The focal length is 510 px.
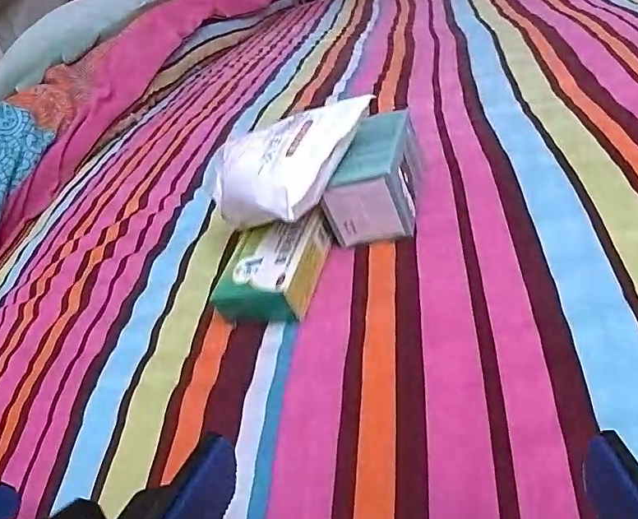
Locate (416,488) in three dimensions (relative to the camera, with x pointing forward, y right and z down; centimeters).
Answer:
(17.3, 3.5, 8.5)

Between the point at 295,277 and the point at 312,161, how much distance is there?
6.2 centimetres

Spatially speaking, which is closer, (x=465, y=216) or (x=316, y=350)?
(x=316, y=350)

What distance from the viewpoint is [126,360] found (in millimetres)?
304

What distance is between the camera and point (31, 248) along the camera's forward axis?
21.63 inches

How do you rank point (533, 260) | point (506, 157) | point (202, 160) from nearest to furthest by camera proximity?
point (533, 260), point (506, 157), point (202, 160)

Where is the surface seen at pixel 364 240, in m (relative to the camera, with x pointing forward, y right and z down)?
(0.301, 0.027, -0.011)

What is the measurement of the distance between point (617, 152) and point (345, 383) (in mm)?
239

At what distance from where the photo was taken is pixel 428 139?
1.272ft

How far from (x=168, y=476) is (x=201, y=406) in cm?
4.2

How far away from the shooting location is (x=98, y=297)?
1.259 feet

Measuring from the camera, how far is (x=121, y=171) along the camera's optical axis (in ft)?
2.031

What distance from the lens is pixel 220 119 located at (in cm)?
62.2

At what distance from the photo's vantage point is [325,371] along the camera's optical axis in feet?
0.779

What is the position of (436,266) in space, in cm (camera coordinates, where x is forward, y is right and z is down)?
(26.7, 6.3, 0.4)

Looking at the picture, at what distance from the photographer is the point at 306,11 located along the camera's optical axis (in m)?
1.269

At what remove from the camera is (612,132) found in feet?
1.041

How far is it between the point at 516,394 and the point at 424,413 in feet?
0.128

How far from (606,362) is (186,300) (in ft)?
0.838

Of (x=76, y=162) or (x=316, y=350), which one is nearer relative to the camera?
(x=316, y=350)

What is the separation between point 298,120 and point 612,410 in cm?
22.6

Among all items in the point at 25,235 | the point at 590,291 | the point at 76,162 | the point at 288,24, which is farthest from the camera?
the point at 288,24

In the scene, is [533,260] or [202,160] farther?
[202,160]
